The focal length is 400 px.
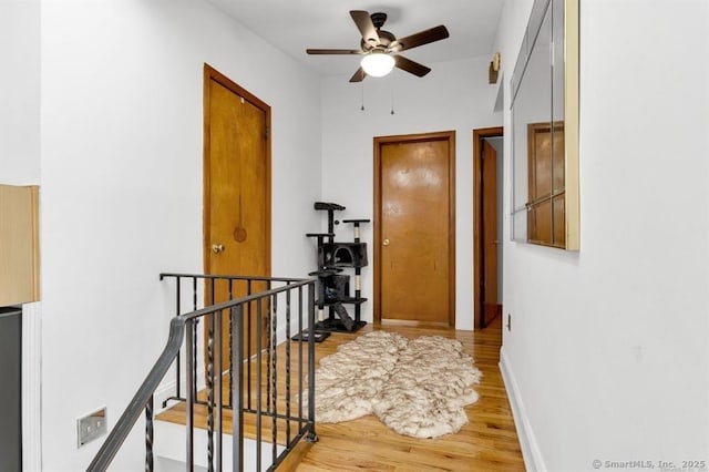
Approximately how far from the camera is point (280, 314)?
373 centimetres

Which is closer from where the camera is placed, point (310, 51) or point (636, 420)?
point (636, 420)

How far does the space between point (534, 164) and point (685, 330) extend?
46.9 inches

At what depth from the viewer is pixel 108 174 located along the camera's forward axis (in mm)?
2062

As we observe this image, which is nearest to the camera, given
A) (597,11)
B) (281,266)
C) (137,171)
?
(597,11)

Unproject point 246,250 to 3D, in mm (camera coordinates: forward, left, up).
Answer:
(3232, 866, -120)

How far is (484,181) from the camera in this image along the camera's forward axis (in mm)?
4211

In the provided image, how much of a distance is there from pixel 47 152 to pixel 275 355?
1345 millimetres

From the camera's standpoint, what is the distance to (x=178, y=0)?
8.30ft

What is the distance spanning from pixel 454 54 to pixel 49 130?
3440mm

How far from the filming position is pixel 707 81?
0.53 m

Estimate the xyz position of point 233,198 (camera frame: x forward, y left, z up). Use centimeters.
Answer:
(307, 93, 28)

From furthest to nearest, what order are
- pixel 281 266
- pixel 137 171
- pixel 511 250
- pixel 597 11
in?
pixel 281 266, pixel 511 250, pixel 137 171, pixel 597 11

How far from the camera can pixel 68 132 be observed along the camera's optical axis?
1857mm

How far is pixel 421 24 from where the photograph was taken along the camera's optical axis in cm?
330

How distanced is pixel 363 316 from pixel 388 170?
165 cm

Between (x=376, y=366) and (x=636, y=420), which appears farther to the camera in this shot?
(x=376, y=366)

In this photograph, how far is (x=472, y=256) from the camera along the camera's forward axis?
4121 mm

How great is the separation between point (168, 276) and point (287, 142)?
1.89 metres

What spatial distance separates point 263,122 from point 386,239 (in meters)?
1.83

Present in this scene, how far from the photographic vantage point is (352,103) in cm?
447

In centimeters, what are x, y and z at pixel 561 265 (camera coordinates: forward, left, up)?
(133, -68, -10)

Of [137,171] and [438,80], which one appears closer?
[137,171]
